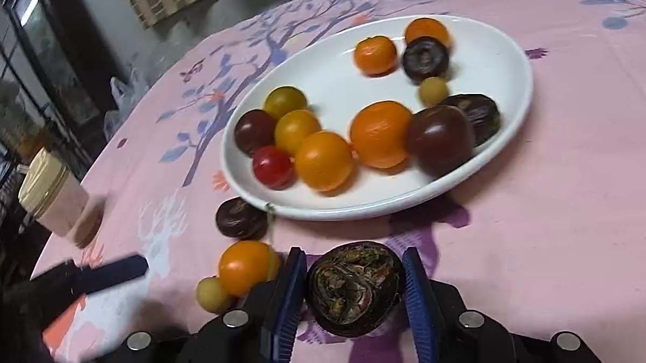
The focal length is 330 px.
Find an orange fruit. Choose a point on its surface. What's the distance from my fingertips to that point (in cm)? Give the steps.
Where the fingertips would meet: at (357, 264), depth ≈ 12.9 cm
Orange fruit: at (378, 129), depth ≈ 19.8 cm
Ahead = object depth - fingertip depth = 19.8 - 12.9 = 6.9 cm
Right of the fingertips ≈ 1.3 cm
Down from the fingertips ≈ -6.3 cm
Distance = √(ahead² + right² + down²) = √(6.9² + 1.3² + (-6.3)²) = 9.4 cm
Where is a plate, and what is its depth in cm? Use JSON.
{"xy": [488, 63], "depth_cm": 25.4}
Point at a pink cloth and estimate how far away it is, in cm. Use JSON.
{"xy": [608, 228], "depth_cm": 13.7}
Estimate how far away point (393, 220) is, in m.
0.197
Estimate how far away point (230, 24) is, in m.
1.151
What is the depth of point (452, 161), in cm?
16.8
